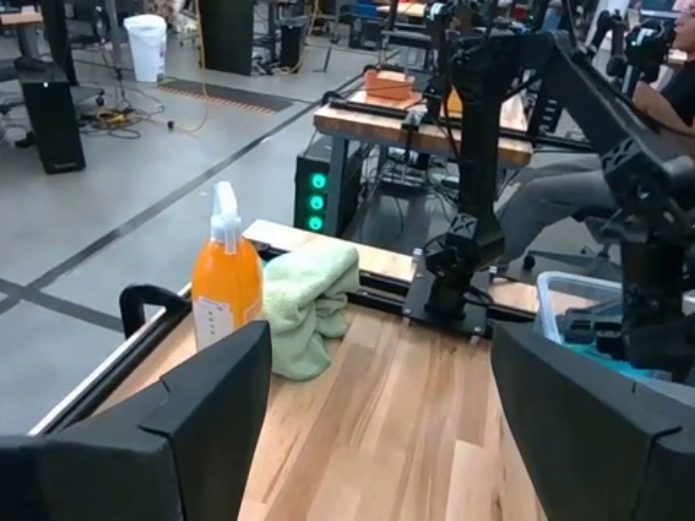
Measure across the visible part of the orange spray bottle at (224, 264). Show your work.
Actual span ~ 7.4 cm
Opposite edges: (194, 266), (260, 262)
Span in pixels = sqrt((260 - 194)**2 + (266 - 262)**2) = 66 px
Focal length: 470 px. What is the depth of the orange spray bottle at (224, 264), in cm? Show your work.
Distance from the camera = focal length * actual span / span in pixels = 470 * 7.4 / 66 = 52.7 cm
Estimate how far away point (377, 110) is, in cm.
181.5
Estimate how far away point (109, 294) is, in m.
2.099
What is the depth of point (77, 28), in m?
4.781
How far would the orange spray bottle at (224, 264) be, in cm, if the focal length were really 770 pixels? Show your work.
Distance from the camera = focal length * actual span / span in pixels = 770 * 7.4 / 66 = 86.3 cm
